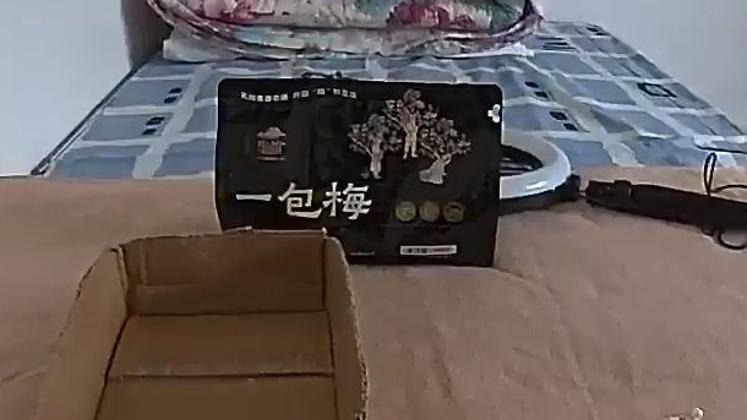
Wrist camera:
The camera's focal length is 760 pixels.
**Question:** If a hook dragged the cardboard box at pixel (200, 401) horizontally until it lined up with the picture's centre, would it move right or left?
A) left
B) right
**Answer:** B) right

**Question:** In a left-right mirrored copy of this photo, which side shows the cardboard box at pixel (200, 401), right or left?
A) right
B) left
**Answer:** A) right

